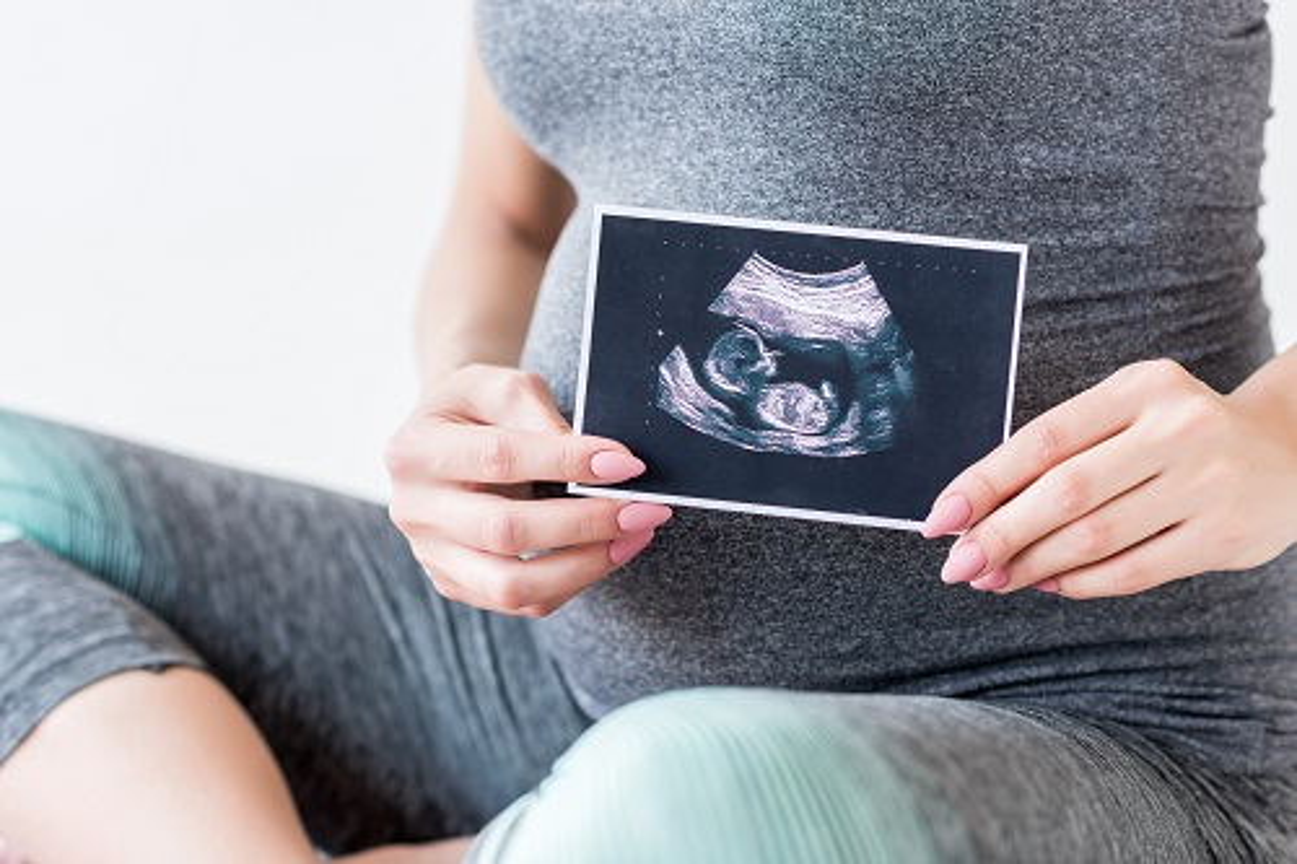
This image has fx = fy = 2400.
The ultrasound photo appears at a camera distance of 32.2 inches.
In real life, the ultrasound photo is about 5.7 inches long.
